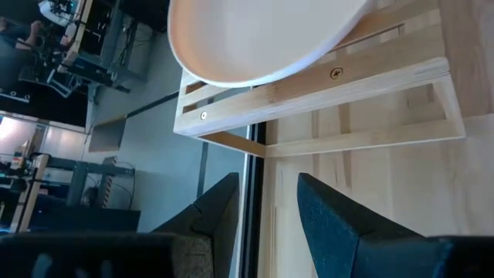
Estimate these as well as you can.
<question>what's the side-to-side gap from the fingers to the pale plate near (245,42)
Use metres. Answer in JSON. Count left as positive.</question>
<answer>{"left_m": 0.013}</answer>
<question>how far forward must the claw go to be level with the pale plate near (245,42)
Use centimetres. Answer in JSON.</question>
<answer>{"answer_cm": 12.7}</answer>
